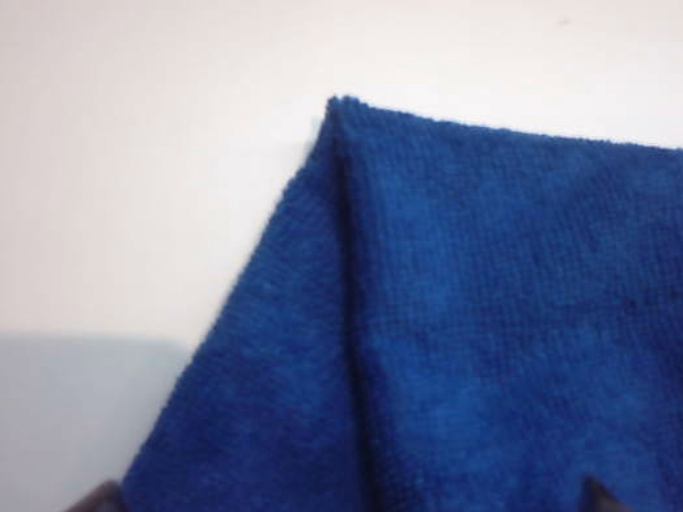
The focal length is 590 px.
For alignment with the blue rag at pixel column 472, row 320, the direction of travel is right.
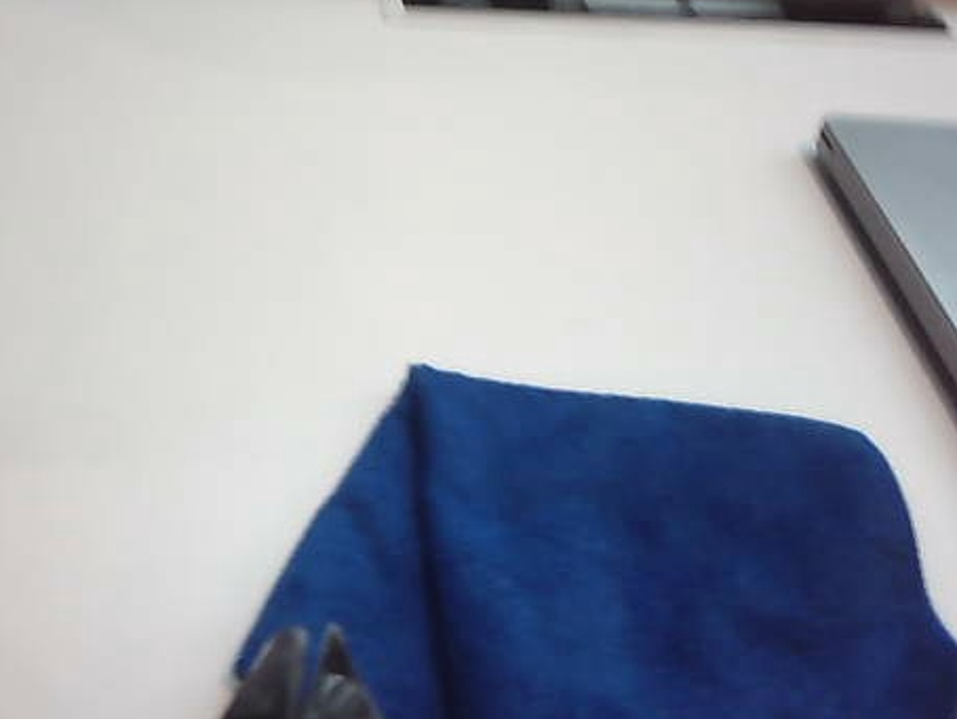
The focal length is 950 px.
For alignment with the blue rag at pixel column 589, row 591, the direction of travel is right.
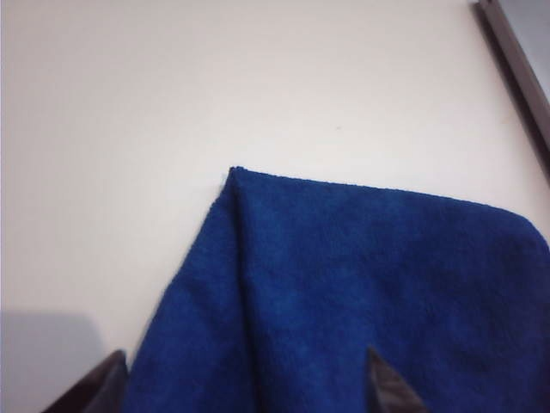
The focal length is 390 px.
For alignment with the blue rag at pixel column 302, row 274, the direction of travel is right.
